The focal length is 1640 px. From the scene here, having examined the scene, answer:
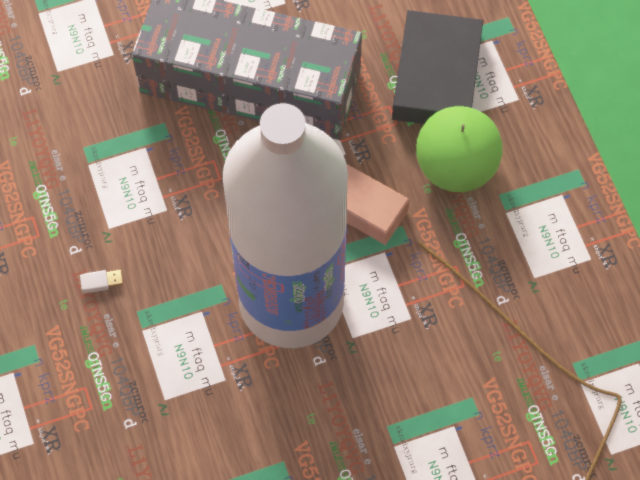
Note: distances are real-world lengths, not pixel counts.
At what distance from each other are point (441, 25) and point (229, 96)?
199 mm

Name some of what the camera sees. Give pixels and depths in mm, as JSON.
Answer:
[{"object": "USB stick", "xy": [100, 280], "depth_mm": 1362}, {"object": "box", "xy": [436, 65], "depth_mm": 1422}]

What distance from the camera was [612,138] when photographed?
7.534ft

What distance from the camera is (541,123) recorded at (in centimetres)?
142.9

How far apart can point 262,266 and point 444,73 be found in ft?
1.028

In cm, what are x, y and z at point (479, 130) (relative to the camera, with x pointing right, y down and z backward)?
(13.2, -9.0, -135.3)

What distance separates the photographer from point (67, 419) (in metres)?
1.322

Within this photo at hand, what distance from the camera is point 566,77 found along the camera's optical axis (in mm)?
2336

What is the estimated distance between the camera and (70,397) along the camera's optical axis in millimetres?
1329

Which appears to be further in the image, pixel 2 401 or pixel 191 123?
pixel 191 123

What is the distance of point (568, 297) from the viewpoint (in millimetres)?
1363

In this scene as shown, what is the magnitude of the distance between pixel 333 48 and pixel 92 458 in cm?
39.5

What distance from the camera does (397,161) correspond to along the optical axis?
55.70 inches

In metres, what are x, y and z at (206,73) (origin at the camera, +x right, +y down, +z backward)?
(-0.095, -0.140, -1.375)

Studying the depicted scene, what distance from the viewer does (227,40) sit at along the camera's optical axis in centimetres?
138.5

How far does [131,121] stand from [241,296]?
22.1 cm
